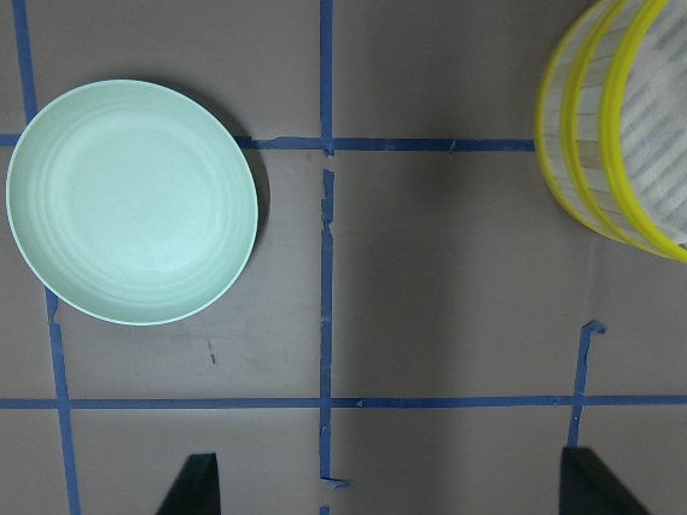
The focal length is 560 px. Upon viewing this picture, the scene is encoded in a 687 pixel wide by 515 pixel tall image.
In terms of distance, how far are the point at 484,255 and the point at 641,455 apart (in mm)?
268

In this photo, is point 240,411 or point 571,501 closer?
point 571,501

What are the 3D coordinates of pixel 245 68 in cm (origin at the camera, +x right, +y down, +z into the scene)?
(-7.9, -15.4, 45.4)

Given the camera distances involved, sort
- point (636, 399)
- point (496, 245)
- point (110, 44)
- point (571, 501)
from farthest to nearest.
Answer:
point (636, 399), point (496, 245), point (110, 44), point (571, 501)

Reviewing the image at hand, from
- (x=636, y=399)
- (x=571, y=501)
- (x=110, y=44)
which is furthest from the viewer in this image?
(x=636, y=399)

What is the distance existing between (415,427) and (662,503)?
274 millimetres

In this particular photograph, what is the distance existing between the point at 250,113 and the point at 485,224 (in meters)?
0.22

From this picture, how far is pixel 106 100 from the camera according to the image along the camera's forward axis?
0.44 m

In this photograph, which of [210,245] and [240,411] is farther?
[240,411]

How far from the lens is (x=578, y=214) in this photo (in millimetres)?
450

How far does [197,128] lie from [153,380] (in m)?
0.23

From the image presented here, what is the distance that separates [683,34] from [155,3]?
15.11 inches

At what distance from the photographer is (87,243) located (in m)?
0.48

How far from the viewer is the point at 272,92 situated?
45.9 centimetres

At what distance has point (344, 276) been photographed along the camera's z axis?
0.50m

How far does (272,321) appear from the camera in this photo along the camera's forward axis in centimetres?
50.5

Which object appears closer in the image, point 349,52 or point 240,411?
point 349,52

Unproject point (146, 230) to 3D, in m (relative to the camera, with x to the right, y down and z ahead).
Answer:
(-0.168, -0.023, 0.478)

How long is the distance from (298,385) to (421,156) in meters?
0.24

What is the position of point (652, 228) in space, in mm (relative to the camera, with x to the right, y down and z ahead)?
(205, -19, 370)

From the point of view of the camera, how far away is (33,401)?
51.6 centimetres

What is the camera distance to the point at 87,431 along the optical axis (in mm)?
525

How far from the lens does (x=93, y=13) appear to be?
44.1cm
